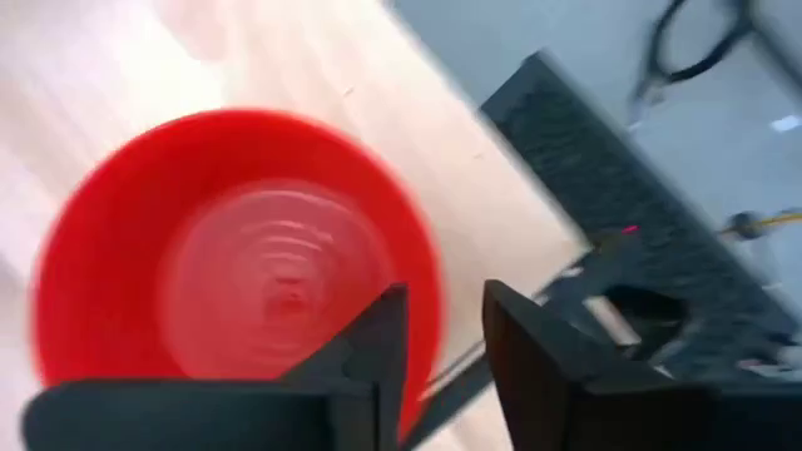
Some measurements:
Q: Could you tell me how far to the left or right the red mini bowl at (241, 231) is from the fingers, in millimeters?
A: Left: 71 millimeters
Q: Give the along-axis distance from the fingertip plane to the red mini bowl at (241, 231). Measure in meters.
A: 0.04 meters
